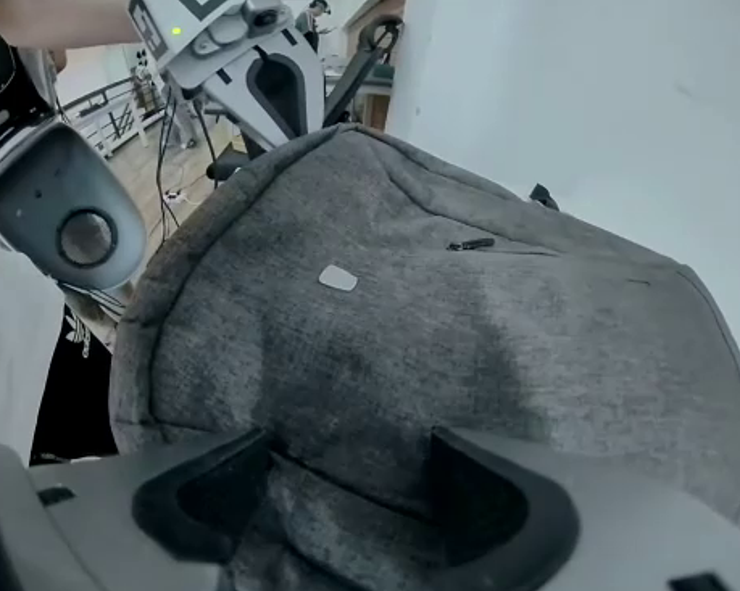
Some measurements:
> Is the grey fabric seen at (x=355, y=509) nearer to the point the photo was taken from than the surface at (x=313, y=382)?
Yes.
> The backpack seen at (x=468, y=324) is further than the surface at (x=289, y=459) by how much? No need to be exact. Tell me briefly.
4 cm.
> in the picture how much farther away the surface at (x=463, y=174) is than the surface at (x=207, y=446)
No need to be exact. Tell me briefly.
The surface at (x=463, y=174) sits 16 cm further back.
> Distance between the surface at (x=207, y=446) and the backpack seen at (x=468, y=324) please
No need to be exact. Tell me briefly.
It comes to 13 cm.
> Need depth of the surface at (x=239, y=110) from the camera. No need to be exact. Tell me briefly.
14 cm from the camera.
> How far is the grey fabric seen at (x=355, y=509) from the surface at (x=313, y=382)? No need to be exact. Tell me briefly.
About 6 cm, straight-line.
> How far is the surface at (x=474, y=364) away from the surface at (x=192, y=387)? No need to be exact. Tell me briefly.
Around 14 cm, point to point.
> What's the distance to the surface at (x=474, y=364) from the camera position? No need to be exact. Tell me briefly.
12 cm.
